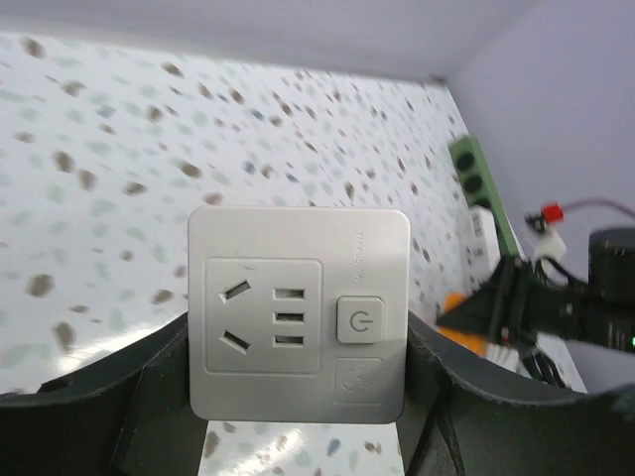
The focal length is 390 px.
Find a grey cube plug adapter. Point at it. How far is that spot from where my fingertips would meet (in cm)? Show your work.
Where the fingertips would meet: at (302, 305), depth ≈ 14.8 cm
Grey cube plug adapter: at (299, 290), depth ≈ 10.3 cm
Ahead = object depth - fingertip depth = 10.3 - 14.8 = -4.5 cm
Right of the fingertips ≈ 0.2 cm
Down from the fingertips ≈ -1.1 cm
Distance = √(ahead² + right² + down²) = √((-4.5)² + 0.2² + (-1.1)²) = 4.6 cm
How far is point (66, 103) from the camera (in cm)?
35.7
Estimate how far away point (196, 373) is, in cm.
10.2
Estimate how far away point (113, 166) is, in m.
0.36
